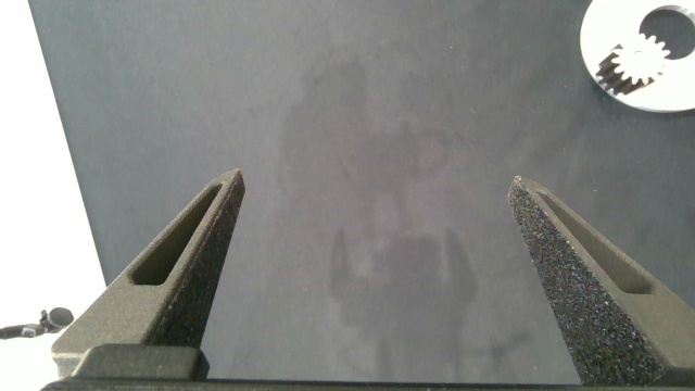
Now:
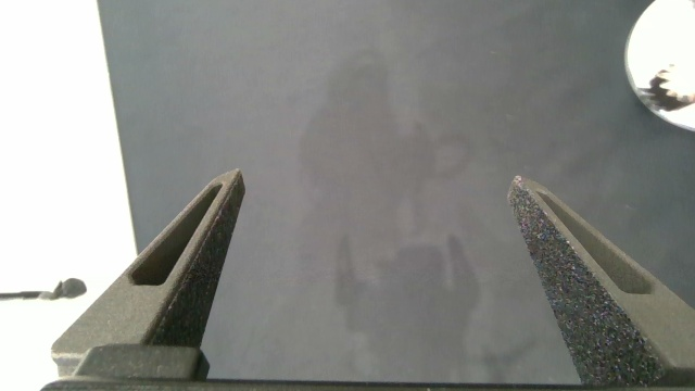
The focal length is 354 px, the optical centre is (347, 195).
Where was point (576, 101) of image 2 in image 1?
[536, 90]
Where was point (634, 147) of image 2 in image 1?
[597, 131]
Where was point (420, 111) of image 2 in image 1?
[384, 113]
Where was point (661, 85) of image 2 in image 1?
[615, 69]
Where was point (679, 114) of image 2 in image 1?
[636, 96]
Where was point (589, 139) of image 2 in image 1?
[552, 127]
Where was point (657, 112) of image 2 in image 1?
[615, 96]
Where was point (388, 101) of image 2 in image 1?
[350, 105]
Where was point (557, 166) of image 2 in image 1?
[524, 157]
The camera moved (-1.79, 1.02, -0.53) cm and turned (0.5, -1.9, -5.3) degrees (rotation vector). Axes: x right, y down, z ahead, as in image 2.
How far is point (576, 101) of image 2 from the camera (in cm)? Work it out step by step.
In image 1: (536, 90)
Lens distortion: small
With the camera's turn undone = (536, 90) rotated by (-0.5, 1.9, 5.3) degrees = (560, 110)
Disparity in x = 560 − 576 = -16 px
Pixels from centre = 560 − 347 = 213 px
Depth = (focal length × move right − pixels from centre × move ahead) ÷ disparity = (354 × (-1.79) − 213 × (-0.53)) ÷ (-16) = (-633.66 − (-112.89)) ÷ (-16) = -520.77 ÷ (-16) = 32.5 cm
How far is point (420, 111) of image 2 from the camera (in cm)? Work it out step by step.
In image 1: (384, 113)
Lens distortion: small
With the camera's turn undone = (384, 113) rotated by (-0.5, 1.9, 5.3) degrees = (403, 120)
Disparity in x = 403 − 420 = -17 px
Pixels from centre = 403 − 347 = 56 px
Depth = (focal length × move right − pixels from centre × move ahead) ÷ disparity = (354 × (-1.79) − 56 × (-0.53)) ÷ (-17) = (-633.66 − (-29.68)) ÷ (-17) = -603.98 ÷ (-17) = 35.5 cm
